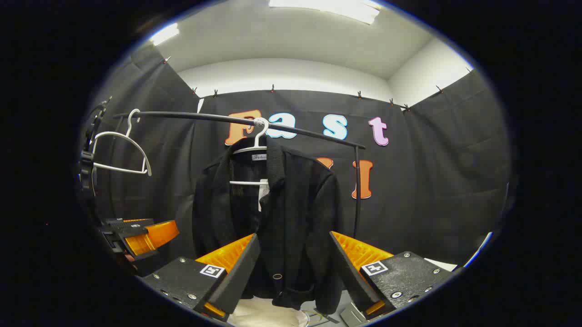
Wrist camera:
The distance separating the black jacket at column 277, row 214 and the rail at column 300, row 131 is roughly 11 inches.
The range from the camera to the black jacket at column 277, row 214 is 12 inches.
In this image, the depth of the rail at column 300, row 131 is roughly 18 inches.
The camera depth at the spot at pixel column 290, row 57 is 67 inches.
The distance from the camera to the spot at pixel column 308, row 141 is 39 inches.
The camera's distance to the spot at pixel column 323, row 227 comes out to 11 inches.
